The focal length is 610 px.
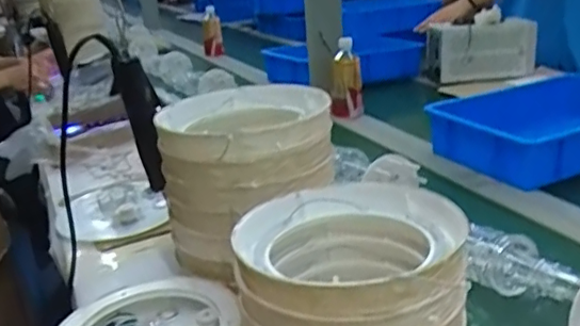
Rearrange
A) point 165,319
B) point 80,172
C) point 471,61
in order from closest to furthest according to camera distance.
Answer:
point 165,319 → point 80,172 → point 471,61

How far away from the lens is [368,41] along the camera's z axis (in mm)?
1793

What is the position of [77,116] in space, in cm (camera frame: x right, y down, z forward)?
(-54.1, -11.8, 155.1)

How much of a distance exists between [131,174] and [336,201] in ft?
2.04

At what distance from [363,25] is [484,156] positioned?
81.6 cm

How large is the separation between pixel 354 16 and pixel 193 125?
3.359ft

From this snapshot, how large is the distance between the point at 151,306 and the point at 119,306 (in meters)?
0.04

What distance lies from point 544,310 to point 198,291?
0.41m

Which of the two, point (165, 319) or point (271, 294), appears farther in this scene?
point (165, 319)

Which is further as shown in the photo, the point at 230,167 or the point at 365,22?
the point at 365,22

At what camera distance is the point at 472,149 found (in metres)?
1.04

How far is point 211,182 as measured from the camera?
2.269 feet

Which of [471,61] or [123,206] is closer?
[123,206]

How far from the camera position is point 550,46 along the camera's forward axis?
6.098ft

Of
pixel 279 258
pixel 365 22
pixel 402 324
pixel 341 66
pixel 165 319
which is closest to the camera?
pixel 402 324

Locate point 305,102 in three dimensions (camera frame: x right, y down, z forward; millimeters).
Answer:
(20, -79, 802)

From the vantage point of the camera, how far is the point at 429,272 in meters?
0.49

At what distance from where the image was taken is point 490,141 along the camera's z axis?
3.314ft

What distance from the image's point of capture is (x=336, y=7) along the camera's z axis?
1.43 meters

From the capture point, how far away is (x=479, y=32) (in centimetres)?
154.9

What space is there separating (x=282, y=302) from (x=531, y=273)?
0.36 meters

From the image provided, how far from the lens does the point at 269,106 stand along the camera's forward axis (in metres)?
0.83

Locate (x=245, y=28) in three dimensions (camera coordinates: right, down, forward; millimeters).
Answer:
(-202, -615, 2781)
